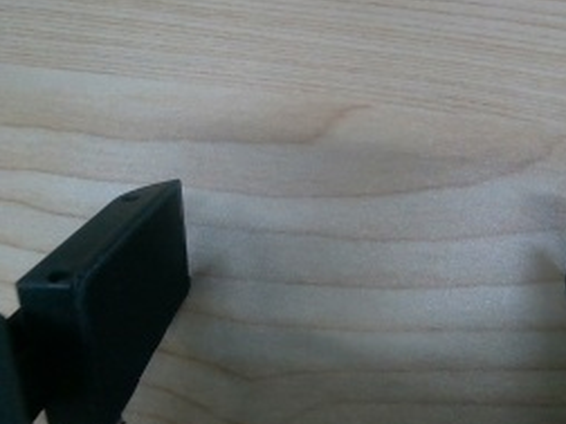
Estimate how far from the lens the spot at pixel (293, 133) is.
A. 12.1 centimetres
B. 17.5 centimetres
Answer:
A
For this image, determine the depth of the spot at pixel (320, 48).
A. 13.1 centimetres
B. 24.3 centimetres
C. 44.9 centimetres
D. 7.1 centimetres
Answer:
A
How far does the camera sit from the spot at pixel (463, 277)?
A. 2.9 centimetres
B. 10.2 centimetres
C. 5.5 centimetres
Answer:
B
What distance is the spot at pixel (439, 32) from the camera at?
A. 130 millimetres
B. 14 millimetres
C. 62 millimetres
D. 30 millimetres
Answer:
A
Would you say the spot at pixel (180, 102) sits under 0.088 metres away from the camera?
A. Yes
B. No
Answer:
B
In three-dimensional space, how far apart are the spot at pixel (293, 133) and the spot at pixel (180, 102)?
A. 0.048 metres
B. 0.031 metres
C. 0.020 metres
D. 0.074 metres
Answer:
B
